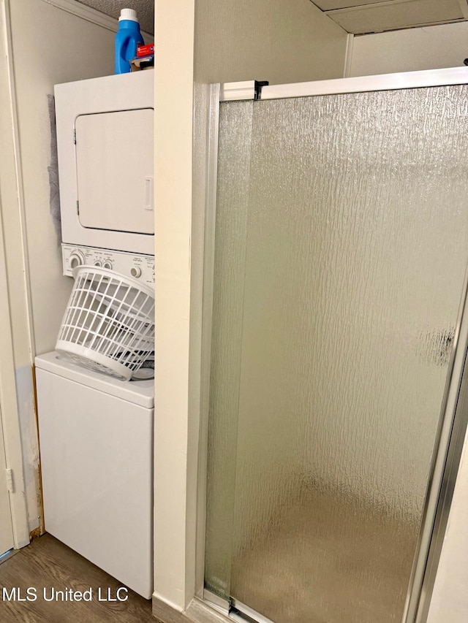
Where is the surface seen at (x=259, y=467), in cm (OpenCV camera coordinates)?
(8, 49, 152)

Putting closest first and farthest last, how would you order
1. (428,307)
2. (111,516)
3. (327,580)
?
(428,307)
(327,580)
(111,516)

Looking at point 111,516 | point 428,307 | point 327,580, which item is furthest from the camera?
point 111,516

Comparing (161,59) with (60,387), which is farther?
(60,387)

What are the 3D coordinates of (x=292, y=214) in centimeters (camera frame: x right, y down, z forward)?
(16, -26, 131)

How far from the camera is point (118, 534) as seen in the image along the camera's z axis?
177 centimetres

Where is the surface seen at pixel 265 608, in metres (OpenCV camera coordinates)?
(0.10, 0.98, 1.60)

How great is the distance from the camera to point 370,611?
139cm

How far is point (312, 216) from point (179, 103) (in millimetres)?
472

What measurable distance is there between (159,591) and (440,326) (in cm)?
136

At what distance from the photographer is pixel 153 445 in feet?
5.28

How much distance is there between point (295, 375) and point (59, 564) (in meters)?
1.34

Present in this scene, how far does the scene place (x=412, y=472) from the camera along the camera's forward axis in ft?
4.04

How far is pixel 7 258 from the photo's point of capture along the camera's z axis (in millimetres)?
1765

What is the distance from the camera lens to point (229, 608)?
1650 millimetres

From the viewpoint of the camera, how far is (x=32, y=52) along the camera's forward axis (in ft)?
5.65

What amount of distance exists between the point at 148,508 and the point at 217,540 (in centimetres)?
26

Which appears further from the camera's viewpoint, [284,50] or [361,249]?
[284,50]

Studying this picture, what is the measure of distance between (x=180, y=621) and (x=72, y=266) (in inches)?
53.5

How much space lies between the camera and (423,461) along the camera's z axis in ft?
3.96

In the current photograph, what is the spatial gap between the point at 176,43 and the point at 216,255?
0.57m

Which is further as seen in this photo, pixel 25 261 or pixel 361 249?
pixel 25 261

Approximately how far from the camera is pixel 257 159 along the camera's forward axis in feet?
4.37
